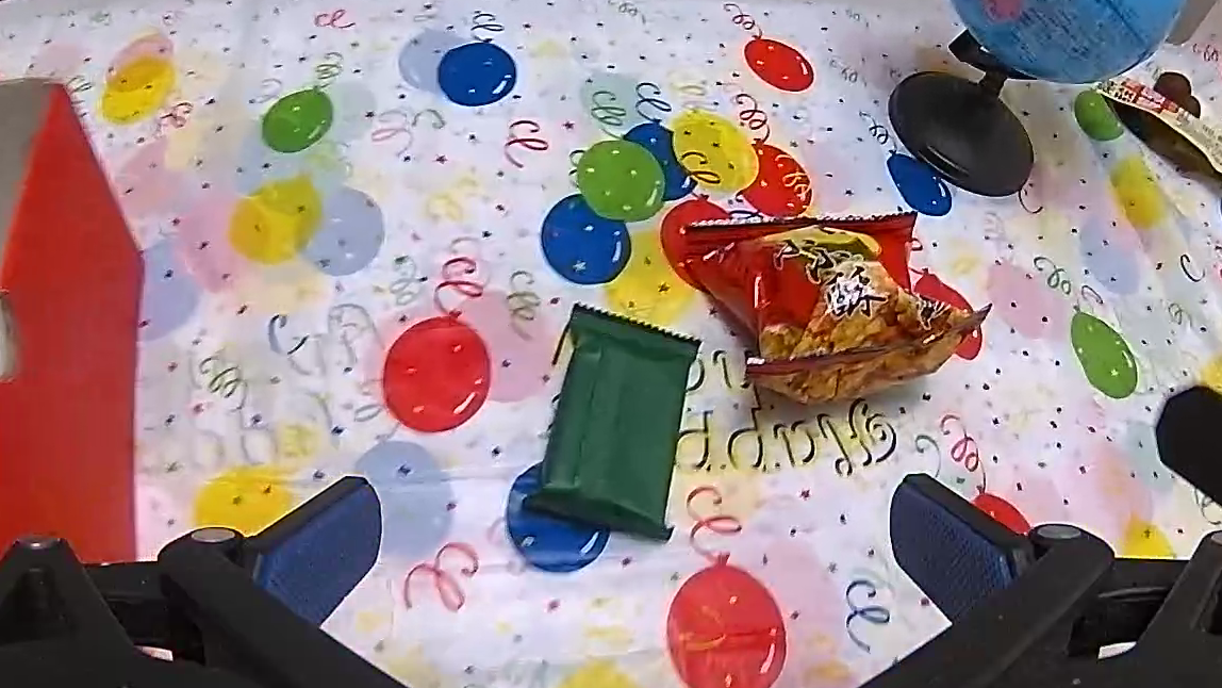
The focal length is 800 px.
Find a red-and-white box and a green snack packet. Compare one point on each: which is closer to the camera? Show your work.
Red-and-white box: at (61, 330), depth ≈ 20.5 cm
Green snack packet: at (614, 426), depth ≈ 29.3 cm
Comparison: 20.5 < 29.3
Closer to the camera: red-and-white box
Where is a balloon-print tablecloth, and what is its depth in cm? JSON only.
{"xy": [391, 181], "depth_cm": 35.1}
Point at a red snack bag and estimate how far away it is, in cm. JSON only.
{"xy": [838, 298], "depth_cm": 28.1}
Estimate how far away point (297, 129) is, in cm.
35.9
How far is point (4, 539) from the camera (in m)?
0.145
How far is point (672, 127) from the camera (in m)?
0.402
